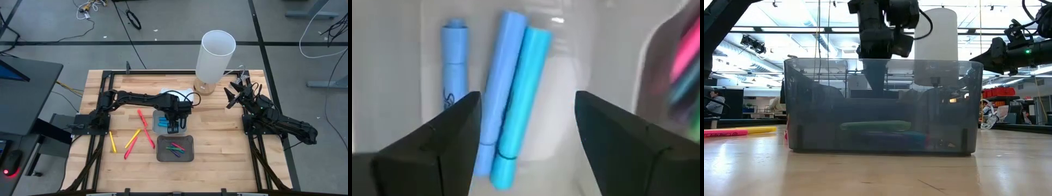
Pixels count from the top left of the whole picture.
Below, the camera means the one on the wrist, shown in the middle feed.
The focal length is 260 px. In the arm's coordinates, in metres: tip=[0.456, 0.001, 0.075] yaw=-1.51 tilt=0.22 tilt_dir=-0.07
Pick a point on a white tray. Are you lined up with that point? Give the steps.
White tray: at (379, 18)
Where the gripper would land: (520, 77)
Error right in the picture ≈ -0.071 m
Error up in the picture ≈ 0.037 m
Picture right, in the arm's axes = (cos(yaw), sin(yaw)) = (cos(-1.51), sin(-1.51)) = (0.061, -0.998)
Picture up, in the arm's axes = (-sin(yaw), cos(yaw)) = (0.998, 0.061)
Move = error right · picture right + error up · picture up = -0.071 · (0.061, -0.998) + 0.037 · (0.998, 0.061) = (0.033, 0.073) m
New position = tip + move = (0.456, 0.001) + (0.033, 0.073) = (0.489, 0.074) m
Length of the move = √(0.033² + 0.073²) = 0.080 m
Lined up (within 0.02 m)? 0.080 ≥ 0.02, so no
